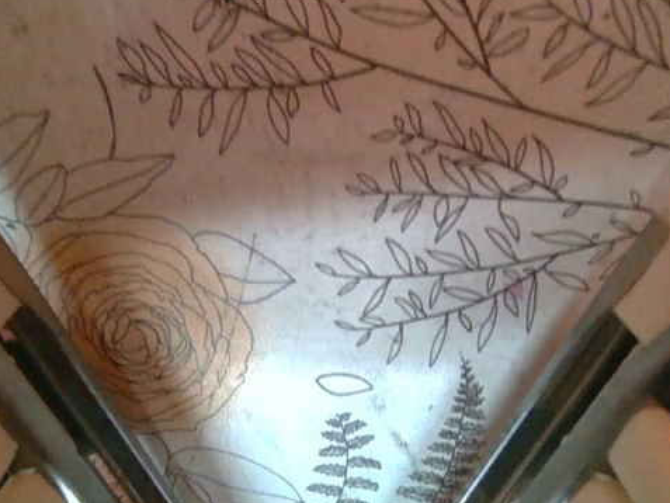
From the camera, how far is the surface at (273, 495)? 10.0 centimeters.
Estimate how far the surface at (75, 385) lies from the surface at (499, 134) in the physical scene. 6.9 centimeters.
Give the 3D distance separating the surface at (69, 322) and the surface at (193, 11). 5.0 centimeters.
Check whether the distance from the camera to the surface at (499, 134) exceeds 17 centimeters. No.
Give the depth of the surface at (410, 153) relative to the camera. 7.5 centimeters.
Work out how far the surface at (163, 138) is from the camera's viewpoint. 7.3 centimeters.
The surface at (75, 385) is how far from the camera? 7.6 centimeters.
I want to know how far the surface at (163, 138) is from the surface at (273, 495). 6.7 centimeters.
